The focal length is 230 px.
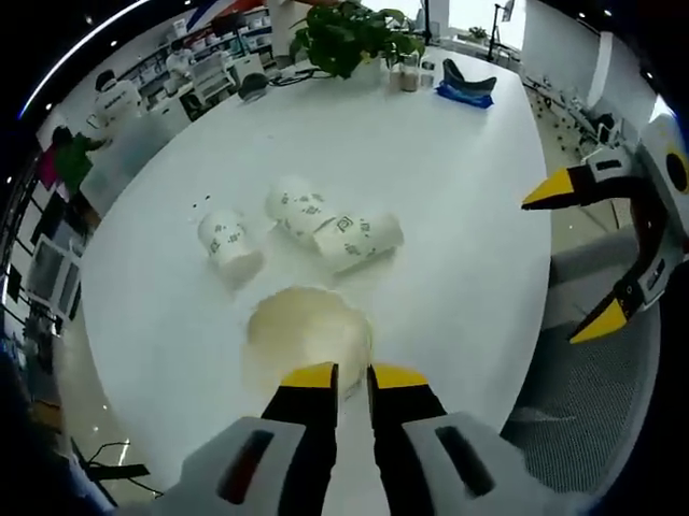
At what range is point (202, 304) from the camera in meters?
0.279

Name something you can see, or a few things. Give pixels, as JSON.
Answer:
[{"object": "potted plant", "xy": [350, 32]}, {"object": "upright paper cup", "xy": [307, 328]}]

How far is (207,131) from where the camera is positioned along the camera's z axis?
56.8 cm

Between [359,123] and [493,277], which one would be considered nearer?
[493,277]

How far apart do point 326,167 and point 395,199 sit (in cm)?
14.1

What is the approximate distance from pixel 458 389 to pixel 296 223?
27.1 centimetres

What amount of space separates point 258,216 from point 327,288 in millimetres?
173

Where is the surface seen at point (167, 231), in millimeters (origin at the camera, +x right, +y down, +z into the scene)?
(-381, -56, 362)

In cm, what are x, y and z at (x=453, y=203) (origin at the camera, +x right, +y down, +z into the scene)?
(16.1, -8.5, 32.0)

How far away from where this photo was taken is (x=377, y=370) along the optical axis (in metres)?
0.093

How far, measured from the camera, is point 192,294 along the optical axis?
0.289 m

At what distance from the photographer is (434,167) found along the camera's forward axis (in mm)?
362

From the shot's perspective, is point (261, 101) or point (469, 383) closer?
point (469, 383)

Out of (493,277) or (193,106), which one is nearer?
(493,277)

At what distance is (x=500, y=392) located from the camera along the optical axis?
0.190 metres

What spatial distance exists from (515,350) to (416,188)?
27.8 cm

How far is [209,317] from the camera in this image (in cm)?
27.0

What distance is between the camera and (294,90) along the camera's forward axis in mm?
624
